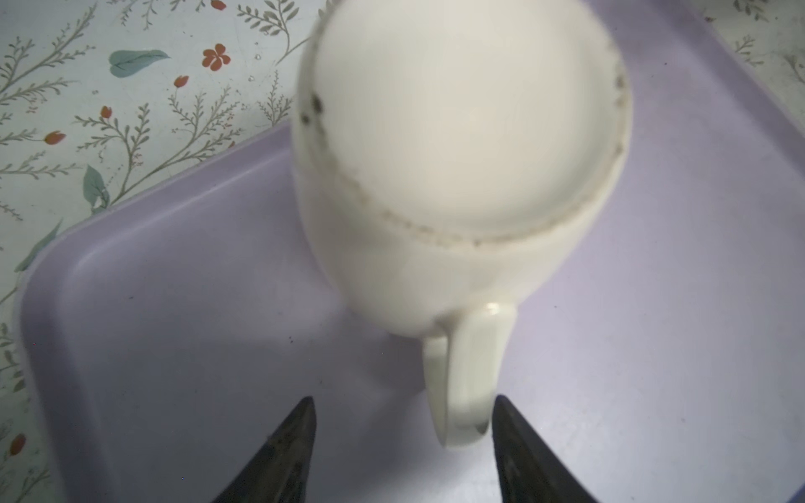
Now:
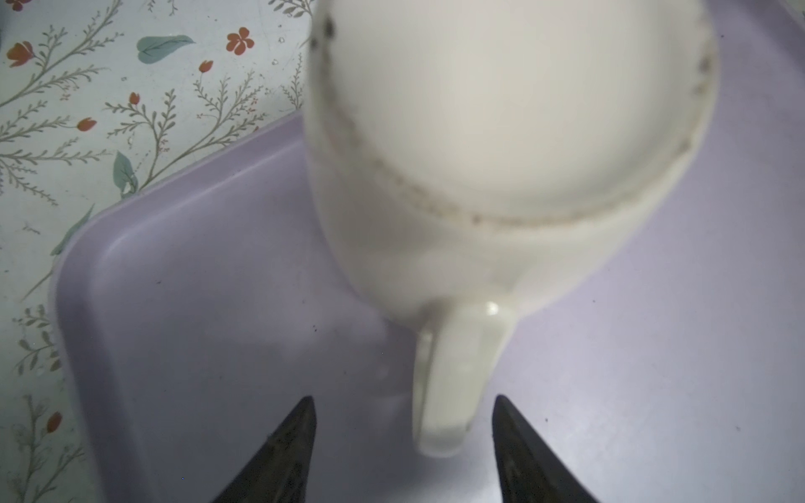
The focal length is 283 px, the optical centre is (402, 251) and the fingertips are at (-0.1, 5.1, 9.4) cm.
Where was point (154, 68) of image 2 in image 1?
[127, 82]
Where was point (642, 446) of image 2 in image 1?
[600, 441]
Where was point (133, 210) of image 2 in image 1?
[104, 225]
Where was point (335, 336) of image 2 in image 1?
[317, 343]
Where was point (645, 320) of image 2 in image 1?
[597, 322]
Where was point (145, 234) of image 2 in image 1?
[117, 249]
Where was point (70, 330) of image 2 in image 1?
[35, 349]
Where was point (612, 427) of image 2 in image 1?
[573, 424]
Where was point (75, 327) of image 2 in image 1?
[42, 346]
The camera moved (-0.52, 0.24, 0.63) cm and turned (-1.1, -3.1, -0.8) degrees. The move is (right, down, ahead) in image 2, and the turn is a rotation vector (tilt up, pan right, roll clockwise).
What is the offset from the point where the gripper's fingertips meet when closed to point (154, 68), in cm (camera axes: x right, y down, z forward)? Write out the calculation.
Same point in image 1: (127, 82)
Lens distortion: small
Without the rotation = (127, 82) rotated by (1.1, 3.1, 0.8) degrees = (155, 79)
Shift in y = 79 − 68 = 11 px
Pixels from centre = 79 − 251 = -172 px
Depth = (focal length × move down − pixels from centre × move ahead) ÷ shift = (283 × 0.24 − (-172) × 0.63) ÷ 11 = (67.92 − (-108.36)) ÷ 11 = 176.28 ÷ 11 = 16.0 cm
Right of the camera ≈ -14.1 cm
Down from the camera ≈ -9.7 cm
From the fingertips = (right, down, depth) − fingertips = (-14.1, -9.7, 16.0) − (-0.1, 5.1, 9.4) = (-14.0, -14.8, 6.6) cm
Between the fingers? no
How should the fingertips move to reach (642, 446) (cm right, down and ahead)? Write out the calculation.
Same point in image 1: (600, 441)
Lens distortion: small
Without the rotation = (600, 441) rotated by (1.1, 3.1, 0.8) degrees = (618, 444)
Shift in x = 618 − 642 = -24 px
Pixels from centre = 618 − 402 = 216 px
Depth = (focal length × move right − pixels from centre × move ahead) ÷ shift = (283 × (-0.52) − 216 × 0.63) ÷ (-24) = (-147.16 − 136.08) ÷ (-24) = -283.24 ÷ (-24) = 11.8 cm
Right of the camera ≈ 10.0 cm
Down from the camera ≈ 7.6 cm
From the fingertips = (right, down, depth) − fingertips = (10.0, 7.6, 11.8) − (-0.1, 5.1, 9.4) = (10.1, 2.5, 2.4) cm
Between the fingers? no
